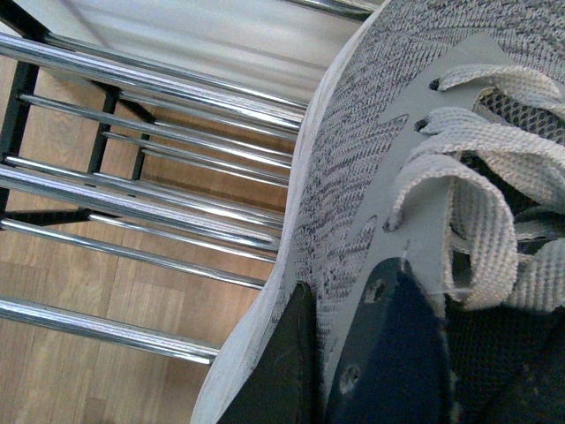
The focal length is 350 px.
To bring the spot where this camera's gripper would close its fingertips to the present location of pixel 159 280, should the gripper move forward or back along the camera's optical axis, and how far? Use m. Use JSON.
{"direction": "forward", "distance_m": 0.625}

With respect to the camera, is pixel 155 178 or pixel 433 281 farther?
pixel 155 178

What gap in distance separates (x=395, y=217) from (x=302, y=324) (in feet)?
0.10

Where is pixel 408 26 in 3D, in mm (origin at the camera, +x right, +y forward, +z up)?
(40, 110, 60)

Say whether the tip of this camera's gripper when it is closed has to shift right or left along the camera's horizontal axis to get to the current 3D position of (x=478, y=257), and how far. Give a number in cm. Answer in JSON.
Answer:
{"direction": "right", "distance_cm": 2.7}

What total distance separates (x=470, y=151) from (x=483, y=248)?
21 mm

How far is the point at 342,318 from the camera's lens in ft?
0.24

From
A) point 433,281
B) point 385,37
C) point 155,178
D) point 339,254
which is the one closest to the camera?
point 433,281

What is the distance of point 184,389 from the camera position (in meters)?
0.72

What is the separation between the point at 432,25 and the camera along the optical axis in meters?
0.10

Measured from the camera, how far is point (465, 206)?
6.5cm

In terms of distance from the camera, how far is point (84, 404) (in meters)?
0.71

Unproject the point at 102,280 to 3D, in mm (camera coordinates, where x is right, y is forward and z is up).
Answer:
(-369, 721, -131)

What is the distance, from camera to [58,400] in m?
0.71

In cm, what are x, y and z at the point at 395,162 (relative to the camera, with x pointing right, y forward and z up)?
(2.6, 8.0, 1.2)

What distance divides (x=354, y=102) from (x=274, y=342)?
7.4 centimetres

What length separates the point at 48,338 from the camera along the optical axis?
0.71 meters

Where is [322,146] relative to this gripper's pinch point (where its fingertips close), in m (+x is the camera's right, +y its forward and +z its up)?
(0.004, 0.010, 0.044)

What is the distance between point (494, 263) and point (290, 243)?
0.06 m

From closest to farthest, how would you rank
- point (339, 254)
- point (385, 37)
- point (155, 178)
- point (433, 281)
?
point (433, 281) → point (339, 254) → point (385, 37) → point (155, 178)

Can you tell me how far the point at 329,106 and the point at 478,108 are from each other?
49mm

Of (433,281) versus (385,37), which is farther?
(385,37)

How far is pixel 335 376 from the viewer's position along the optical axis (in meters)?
0.07

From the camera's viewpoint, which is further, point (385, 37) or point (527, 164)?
point (385, 37)

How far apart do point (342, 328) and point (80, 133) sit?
0.74 meters

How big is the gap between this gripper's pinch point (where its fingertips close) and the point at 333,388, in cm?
3.7

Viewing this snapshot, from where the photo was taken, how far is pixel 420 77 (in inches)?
3.72
